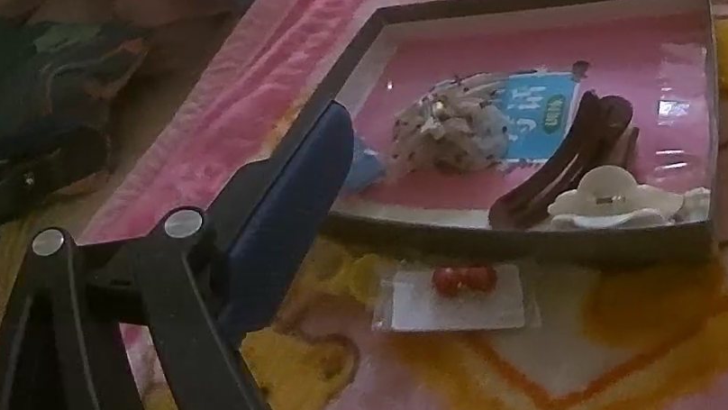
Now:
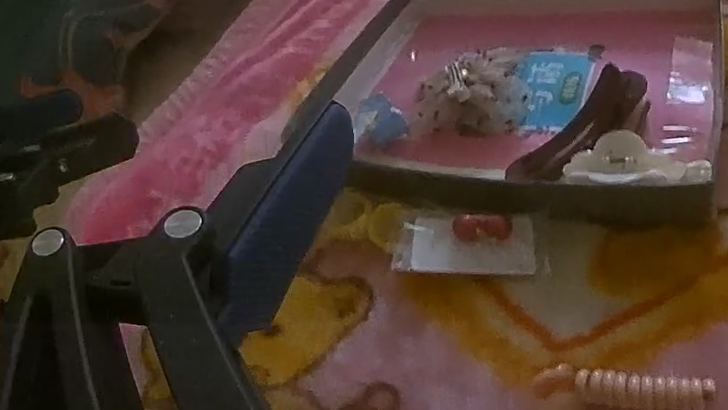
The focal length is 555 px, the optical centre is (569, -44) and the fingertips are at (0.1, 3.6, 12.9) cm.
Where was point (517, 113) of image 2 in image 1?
[498, 146]
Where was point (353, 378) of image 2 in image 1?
out of view
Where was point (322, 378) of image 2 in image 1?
out of view
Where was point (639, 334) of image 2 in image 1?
[639, 389]
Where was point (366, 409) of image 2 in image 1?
out of view
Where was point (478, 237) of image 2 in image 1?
[461, 291]
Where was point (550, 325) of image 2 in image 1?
[543, 382]
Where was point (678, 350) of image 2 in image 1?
[683, 405]
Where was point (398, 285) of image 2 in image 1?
[382, 344]
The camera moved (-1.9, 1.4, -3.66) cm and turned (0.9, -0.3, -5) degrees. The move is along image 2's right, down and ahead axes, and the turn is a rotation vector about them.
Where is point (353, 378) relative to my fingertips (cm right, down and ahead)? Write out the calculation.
Match in image 1: out of view, so can't triangulate
Estimated depth: about 21.0 cm
Right of the camera: about -11.3 cm
Down from the camera: about 22.1 cm
Offset = (right, down, depth) - fingertips = (-11.3, 22.1, 21.0) - (0.1, 3.6, 12.9) = (-11.4, 18.5, 8.1) cm
Between the fingers? no
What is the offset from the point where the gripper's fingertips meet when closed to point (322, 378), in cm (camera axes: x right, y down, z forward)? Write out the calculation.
Match in image 1: out of view, so can't triangulate
Estimated depth: about 20.9 cm
Right of the camera: about -13.2 cm
Down from the camera: about 22.5 cm
Offset = (right, down, depth) - fingertips = (-13.2, 22.5, 20.9) - (0.1, 3.6, 12.9) = (-13.3, 18.9, 8.0) cm
Between the fingers? no
